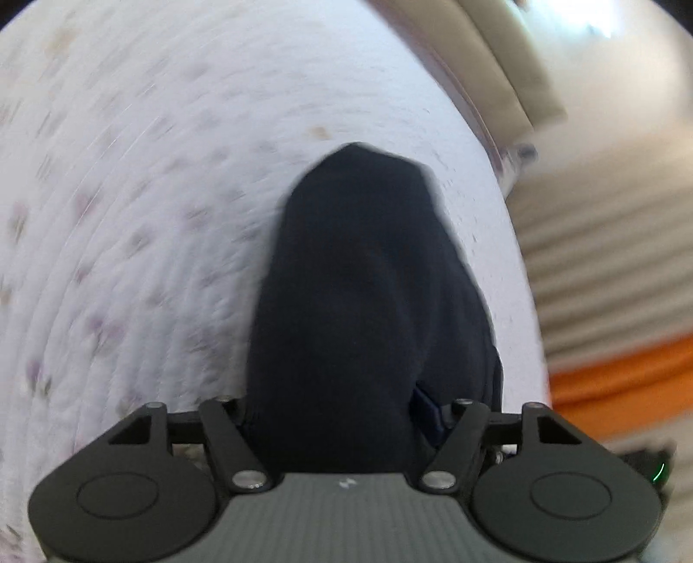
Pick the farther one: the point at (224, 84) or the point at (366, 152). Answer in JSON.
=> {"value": "point at (224, 84)"}
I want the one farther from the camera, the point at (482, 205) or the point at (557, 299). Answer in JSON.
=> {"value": "point at (557, 299)"}
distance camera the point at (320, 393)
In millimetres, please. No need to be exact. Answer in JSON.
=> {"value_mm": 112}
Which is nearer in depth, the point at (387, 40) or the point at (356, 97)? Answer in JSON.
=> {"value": "point at (356, 97)"}
